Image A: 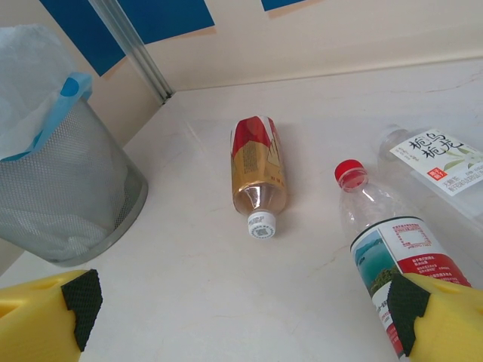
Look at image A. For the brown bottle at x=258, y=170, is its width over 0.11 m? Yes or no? no
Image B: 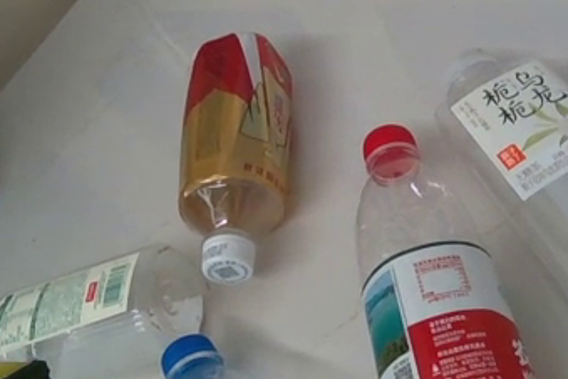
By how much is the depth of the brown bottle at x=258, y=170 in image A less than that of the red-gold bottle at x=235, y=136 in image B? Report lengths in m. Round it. 0.06 m
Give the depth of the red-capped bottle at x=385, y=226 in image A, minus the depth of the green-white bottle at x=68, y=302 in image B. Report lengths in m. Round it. -0.13 m
